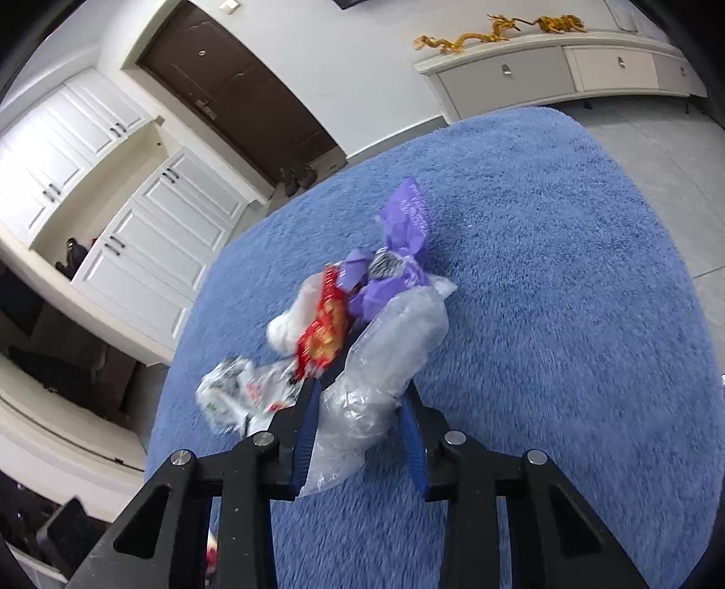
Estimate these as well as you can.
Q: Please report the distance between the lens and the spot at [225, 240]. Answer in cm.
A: around 195.2 centimeters
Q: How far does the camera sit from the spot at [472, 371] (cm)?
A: around 11.7 centimeters
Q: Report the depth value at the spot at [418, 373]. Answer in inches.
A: around 5.2 inches
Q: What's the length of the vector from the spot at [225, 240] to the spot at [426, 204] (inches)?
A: around 83.8 inches
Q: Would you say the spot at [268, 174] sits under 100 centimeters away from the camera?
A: no
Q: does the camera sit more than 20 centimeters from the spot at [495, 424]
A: no
